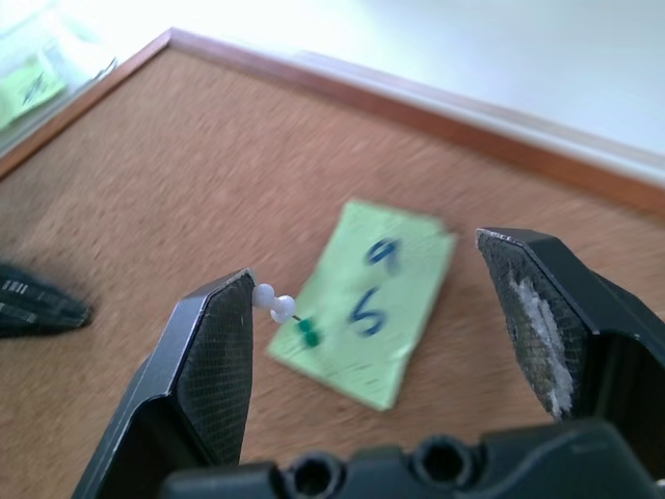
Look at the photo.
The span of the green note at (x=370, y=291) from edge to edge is 53 mm.
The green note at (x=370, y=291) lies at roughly 174 mm from the camera.
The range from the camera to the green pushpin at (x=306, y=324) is 169 mm.
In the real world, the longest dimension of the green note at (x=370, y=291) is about 84 mm.
